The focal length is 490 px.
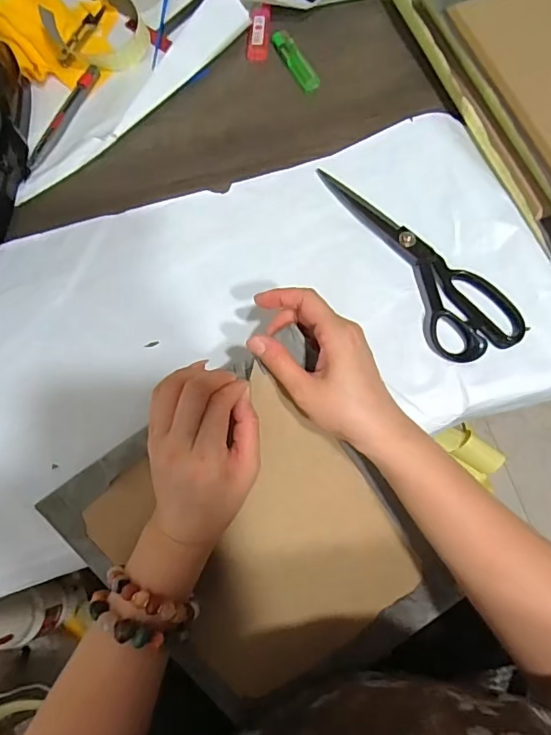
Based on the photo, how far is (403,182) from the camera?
0.48 metres

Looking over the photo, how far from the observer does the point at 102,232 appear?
1.604 feet

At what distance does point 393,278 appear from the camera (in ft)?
1.51

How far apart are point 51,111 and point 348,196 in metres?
0.34

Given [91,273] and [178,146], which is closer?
[91,273]

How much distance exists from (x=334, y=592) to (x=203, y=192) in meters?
0.41

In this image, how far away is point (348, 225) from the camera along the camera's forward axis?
18.84 inches

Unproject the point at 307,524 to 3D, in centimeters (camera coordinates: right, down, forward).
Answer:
(2.8, 13.6, 42.4)

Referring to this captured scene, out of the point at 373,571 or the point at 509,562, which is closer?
the point at 509,562

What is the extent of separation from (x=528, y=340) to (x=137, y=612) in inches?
15.33

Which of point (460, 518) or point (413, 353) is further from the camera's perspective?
point (413, 353)

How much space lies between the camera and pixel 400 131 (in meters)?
0.48

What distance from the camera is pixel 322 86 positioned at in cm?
53.8

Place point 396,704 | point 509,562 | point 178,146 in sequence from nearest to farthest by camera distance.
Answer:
point 396,704 → point 509,562 → point 178,146

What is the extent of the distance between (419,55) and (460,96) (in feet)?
0.29

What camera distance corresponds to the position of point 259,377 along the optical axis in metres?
0.39

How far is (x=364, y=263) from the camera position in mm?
469

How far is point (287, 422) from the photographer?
39.5 cm

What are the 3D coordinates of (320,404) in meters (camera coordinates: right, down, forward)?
(0.032, 0.026, 0.349)

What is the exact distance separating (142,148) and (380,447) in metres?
0.40

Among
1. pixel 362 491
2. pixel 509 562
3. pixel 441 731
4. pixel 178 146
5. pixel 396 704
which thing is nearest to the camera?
pixel 441 731

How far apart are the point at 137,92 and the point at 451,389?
0.45 metres

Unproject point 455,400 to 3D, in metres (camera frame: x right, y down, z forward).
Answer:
(0.158, 0.029, 0.427)
